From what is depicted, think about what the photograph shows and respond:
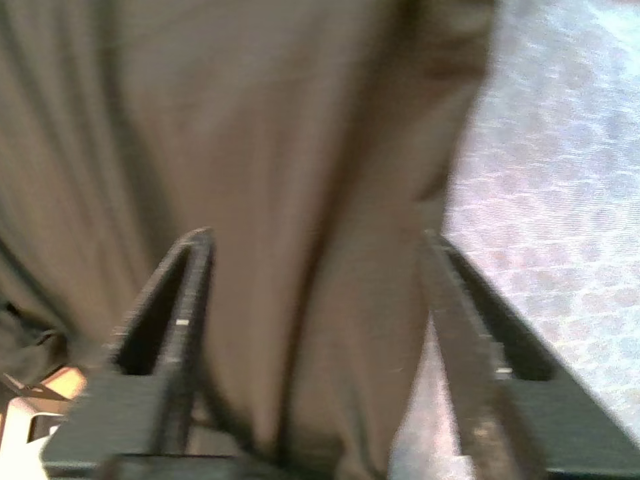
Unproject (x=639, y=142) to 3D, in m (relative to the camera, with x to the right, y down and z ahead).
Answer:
(0.074, -0.023, 0.106)

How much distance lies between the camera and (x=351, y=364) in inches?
6.83

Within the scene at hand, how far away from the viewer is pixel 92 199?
0.23m

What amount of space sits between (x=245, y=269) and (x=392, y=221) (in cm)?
7.3

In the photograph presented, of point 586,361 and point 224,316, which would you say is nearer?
point 586,361

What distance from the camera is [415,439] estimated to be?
0.17 meters

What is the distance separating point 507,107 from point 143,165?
16.1cm

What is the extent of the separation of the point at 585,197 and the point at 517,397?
67 millimetres

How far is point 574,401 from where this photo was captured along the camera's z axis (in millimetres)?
72

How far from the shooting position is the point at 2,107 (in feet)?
0.83

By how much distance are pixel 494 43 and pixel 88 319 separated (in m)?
0.29

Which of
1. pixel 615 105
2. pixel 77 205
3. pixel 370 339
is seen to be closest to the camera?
pixel 615 105

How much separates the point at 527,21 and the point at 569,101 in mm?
22

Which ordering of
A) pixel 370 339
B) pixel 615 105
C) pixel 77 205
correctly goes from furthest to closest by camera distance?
pixel 77 205, pixel 370 339, pixel 615 105

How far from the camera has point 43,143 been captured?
0.24 metres

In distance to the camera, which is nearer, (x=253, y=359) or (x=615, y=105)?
(x=615, y=105)

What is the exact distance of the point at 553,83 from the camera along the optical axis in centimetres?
11.1

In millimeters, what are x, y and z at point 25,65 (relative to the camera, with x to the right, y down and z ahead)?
(-170, -101, 232)

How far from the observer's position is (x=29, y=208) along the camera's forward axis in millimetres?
272

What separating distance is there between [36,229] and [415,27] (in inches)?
10.71

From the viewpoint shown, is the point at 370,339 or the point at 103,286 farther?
the point at 103,286

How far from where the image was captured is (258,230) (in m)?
0.18

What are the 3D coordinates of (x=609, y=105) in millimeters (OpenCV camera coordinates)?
(68, -32, 107)
